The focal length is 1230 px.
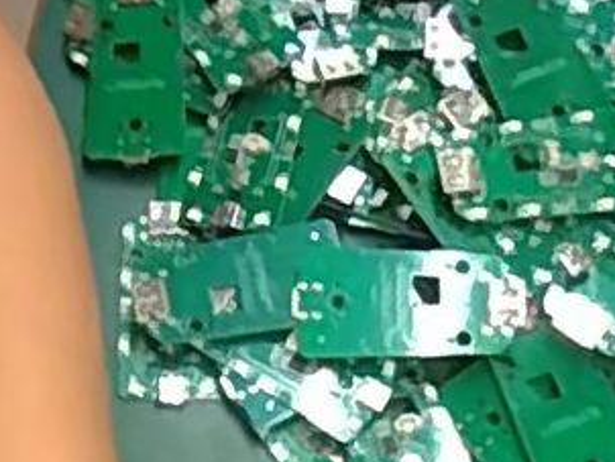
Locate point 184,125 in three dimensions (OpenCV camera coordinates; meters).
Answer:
(-0.039, -0.033, 0.387)

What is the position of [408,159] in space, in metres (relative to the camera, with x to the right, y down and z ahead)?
(0.030, -0.021, 0.373)

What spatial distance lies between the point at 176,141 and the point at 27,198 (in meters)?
0.088

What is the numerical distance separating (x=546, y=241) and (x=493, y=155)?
0.096 feet

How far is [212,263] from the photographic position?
0.363 metres

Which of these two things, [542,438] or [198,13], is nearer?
[542,438]

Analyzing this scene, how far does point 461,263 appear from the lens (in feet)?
1.172

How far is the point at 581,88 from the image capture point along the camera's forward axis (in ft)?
1.244

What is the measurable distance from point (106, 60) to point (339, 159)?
82 millimetres

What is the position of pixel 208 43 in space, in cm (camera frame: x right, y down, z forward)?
(-3.2, -6.0, 39.3)

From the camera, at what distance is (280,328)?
35.4 cm

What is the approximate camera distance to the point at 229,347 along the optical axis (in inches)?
13.94

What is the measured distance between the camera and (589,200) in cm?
36.7

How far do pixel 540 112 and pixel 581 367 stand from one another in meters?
0.075

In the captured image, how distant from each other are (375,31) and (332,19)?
0.014m

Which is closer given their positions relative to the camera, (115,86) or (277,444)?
(277,444)

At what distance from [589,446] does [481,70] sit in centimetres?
11.5

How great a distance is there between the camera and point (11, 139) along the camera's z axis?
0.308 meters

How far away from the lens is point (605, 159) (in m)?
0.372

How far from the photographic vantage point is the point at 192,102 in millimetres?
389
